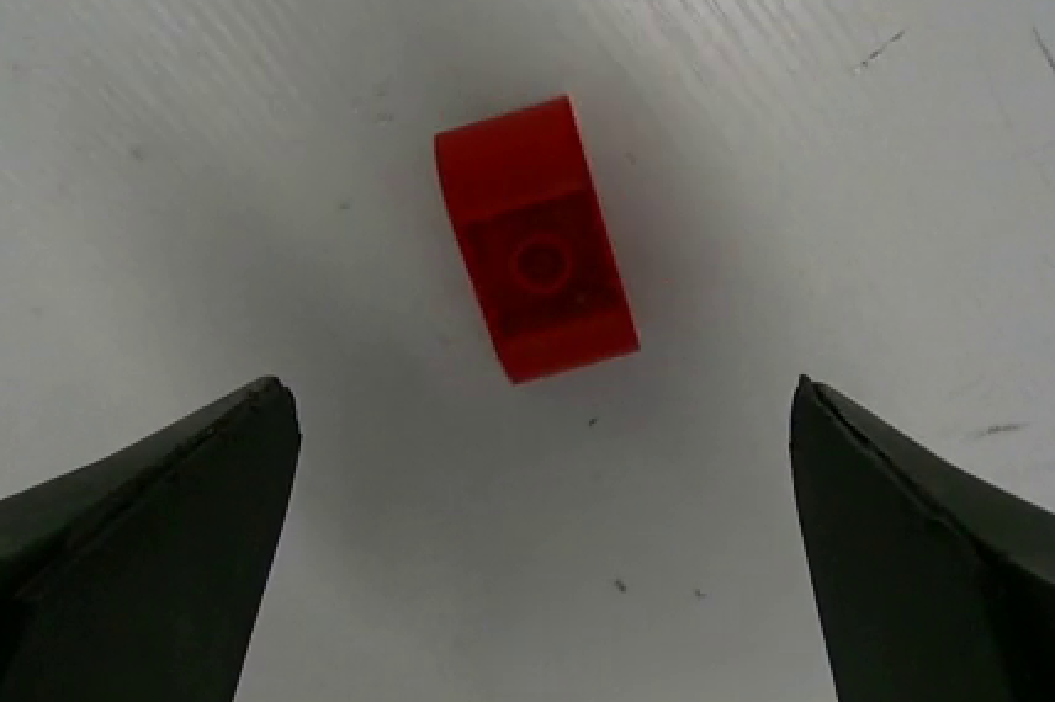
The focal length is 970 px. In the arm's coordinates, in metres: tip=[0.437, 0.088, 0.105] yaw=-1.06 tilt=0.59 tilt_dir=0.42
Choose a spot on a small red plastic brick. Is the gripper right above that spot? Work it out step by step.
Small red plastic brick: pixel (513, 168)
Going straight down, the gripper lands at: (535, 274)
Error right in the image ≈ -0.005 m
Error up in the image ≈ 0.024 m
Image right, in the arm's axes = (cos(yaw), sin(yaw)) = (cos(-1.06), sin(-1.06)) = (0.489, -0.872)
Image up, in the arm's axes = (-sin(yaw), cos(yaw)) = (0.872, 0.489)
Move = error right × image right + error up × image up = -0.005 × (0.489, -0.872) + 0.024 × (0.872, 0.489) = (0.018, 0.016) m
Target = tip + move = (0.437, 0.088) + (0.018, 0.016) = (0.455, 0.104) m
Length of the move = √(0.018² + 0.016²) = 0.024 m
Lined up (within 0.02 m)? 0.024 ≥ 0.02, so no
